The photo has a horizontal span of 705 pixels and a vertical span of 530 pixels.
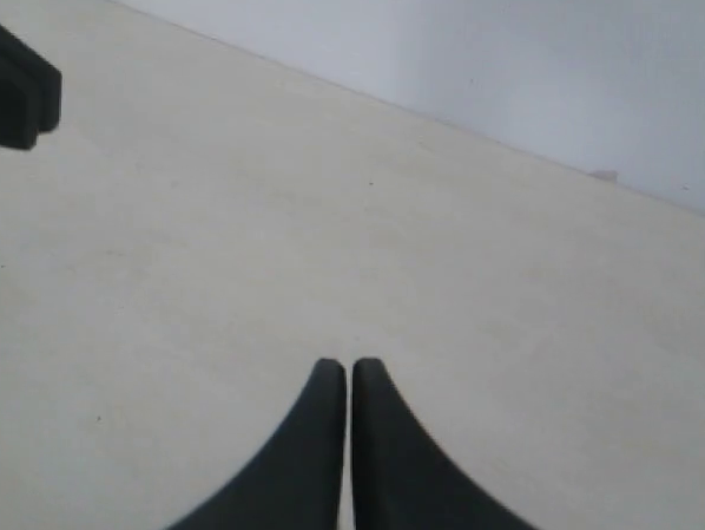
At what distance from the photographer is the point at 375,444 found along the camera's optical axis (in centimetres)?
8.4

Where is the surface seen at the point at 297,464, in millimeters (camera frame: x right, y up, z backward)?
(-7, -26, -78)

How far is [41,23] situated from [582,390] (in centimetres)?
68.3

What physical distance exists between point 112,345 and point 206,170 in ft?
0.59

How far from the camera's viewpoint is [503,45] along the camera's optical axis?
46.5cm

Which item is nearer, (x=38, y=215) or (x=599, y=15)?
(x=38, y=215)

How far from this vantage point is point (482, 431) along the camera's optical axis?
27.0cm

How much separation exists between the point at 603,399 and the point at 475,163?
243 mm

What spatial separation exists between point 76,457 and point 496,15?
0.41m

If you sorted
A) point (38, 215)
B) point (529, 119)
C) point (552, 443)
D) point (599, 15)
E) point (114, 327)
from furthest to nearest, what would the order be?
point (529, 119)
point (599, 15)
point (38, 215)
point (114, 327)
point (552, 443)

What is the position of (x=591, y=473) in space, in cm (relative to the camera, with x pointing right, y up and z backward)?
(10.3, -9.0, -25.7)

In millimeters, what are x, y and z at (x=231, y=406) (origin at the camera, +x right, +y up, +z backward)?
(-55, -64, -269)

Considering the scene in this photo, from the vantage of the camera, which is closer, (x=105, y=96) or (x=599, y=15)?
(x=599, y=15)

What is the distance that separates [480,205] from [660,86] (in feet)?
0.50

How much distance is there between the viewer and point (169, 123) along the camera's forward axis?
49.0cm

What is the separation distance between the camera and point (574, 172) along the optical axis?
481 mm

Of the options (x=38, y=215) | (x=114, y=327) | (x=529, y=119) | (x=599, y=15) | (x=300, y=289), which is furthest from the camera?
(x=529, y=119)

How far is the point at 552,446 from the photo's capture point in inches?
10.48

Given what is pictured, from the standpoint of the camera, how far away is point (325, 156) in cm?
46.7

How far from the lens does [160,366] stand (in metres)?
0.28

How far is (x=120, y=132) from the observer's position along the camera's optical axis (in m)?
0.47

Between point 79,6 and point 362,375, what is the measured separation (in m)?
0.78

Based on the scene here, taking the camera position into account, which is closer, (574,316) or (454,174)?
(574,316)
